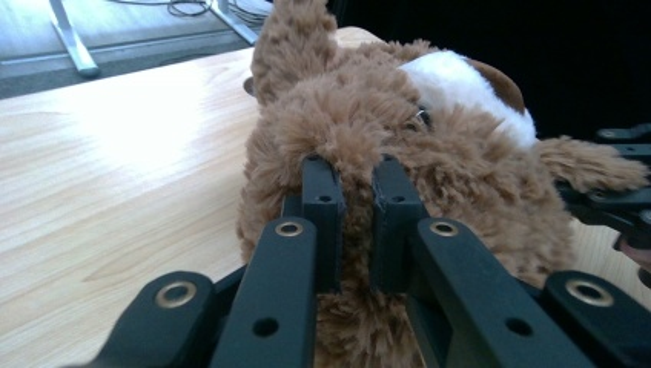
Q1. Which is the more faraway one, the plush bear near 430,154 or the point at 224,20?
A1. the point at 224,20

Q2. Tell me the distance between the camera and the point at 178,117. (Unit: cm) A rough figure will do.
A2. 32 centimeters

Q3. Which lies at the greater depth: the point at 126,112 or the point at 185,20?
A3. the point at 185,20

